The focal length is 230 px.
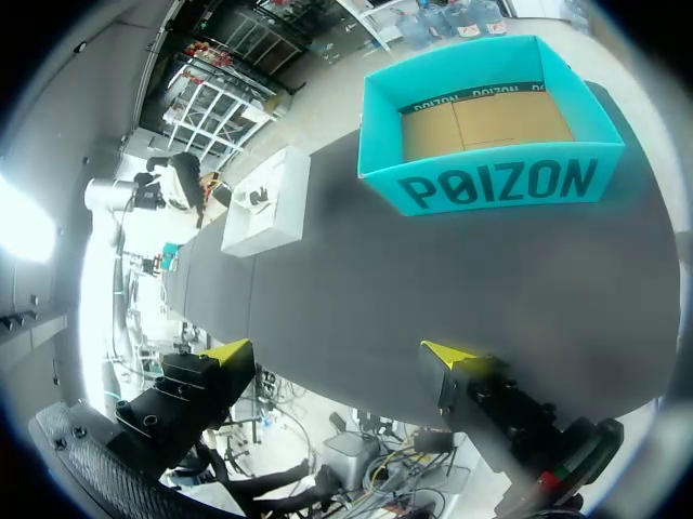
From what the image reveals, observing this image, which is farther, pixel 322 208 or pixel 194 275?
pixel 194 275

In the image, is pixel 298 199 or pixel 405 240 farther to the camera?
pixel 298 199

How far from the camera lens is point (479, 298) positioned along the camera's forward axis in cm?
31.4

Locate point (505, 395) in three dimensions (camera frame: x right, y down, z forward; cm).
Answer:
(4.9, 4.0, 4.5)

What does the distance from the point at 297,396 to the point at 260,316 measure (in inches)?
48.36

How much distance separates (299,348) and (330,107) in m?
2.520

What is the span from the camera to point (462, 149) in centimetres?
36.4

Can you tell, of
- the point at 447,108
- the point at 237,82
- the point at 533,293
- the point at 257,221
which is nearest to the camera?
the point at 533,293

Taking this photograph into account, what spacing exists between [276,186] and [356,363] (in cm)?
58.1

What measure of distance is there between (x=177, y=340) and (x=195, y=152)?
12.833 ft

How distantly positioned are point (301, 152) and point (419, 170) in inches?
19.97

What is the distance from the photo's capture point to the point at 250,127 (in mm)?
3496

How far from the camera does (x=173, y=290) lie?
2046mm

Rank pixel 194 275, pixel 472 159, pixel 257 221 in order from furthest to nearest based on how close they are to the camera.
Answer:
pixel 194 275
pixel 257 221
pixel 472 159

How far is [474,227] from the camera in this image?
0.339 meters

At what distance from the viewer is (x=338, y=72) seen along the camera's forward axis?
7.476 feet

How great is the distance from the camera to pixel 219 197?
4.390ft

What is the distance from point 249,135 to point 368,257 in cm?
397.4

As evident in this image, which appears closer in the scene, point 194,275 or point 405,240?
point 405,240

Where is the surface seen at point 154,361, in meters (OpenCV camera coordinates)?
(-3.396, 1.853, 2.864)

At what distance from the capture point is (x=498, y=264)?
30.1cm

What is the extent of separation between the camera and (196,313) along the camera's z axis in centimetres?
124.1

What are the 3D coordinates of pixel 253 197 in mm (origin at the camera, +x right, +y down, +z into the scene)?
(-304, -227, 756)
